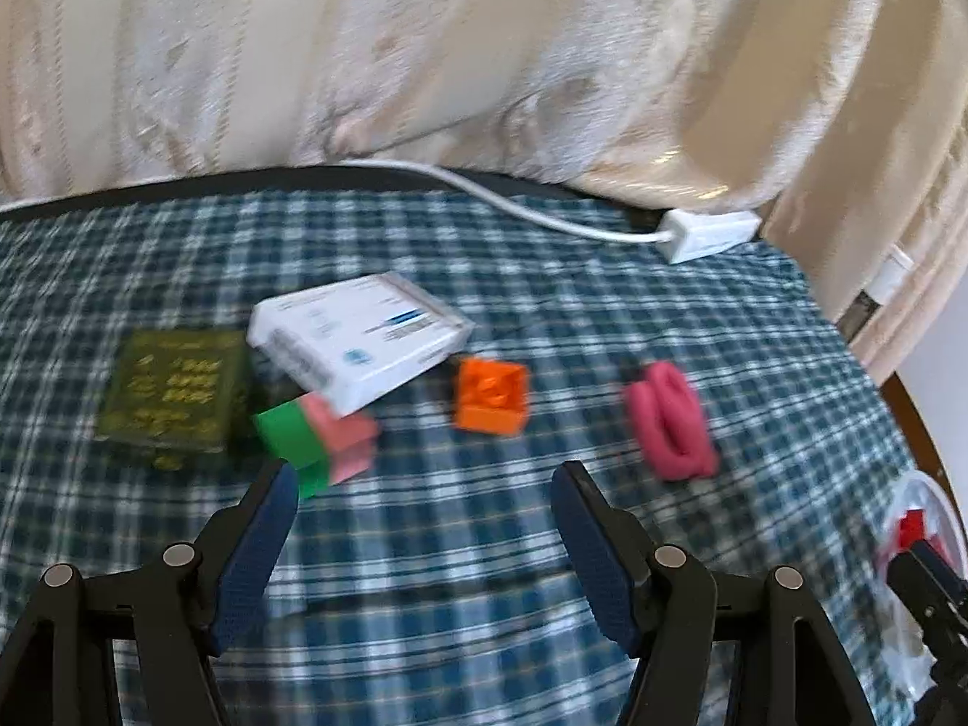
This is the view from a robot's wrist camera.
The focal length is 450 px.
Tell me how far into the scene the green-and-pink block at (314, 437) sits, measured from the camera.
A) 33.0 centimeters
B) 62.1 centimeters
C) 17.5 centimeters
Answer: C
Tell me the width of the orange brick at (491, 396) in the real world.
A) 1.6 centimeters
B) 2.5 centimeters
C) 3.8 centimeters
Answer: C
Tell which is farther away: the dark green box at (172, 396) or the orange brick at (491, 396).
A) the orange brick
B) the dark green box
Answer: A
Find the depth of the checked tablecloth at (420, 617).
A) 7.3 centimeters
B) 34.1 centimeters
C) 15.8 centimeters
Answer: C
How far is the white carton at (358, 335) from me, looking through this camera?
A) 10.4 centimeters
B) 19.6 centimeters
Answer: B
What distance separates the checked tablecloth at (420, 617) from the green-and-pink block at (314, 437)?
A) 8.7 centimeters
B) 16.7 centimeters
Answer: A
